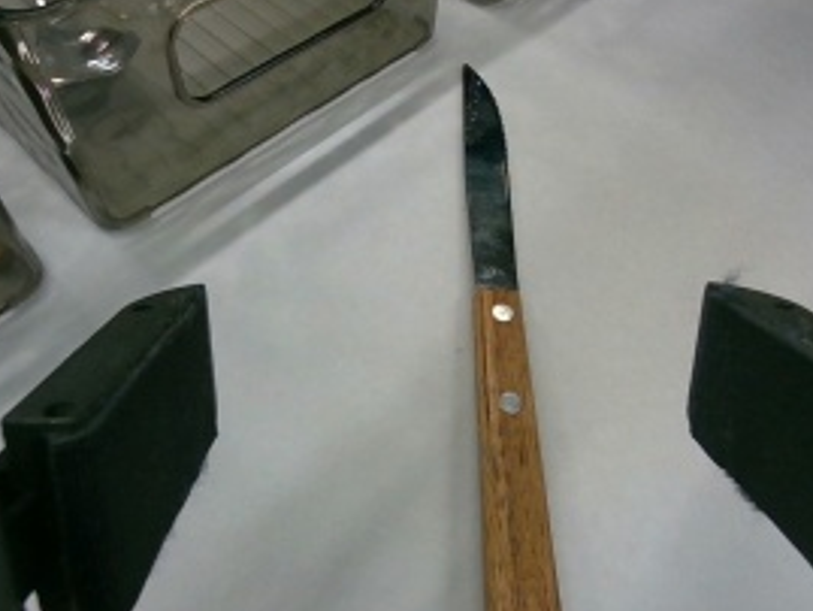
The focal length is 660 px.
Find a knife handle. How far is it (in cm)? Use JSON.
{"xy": [524, 606], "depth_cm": 13.6}
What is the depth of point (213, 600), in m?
0.147
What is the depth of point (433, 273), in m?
0.201
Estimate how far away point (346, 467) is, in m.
0.166
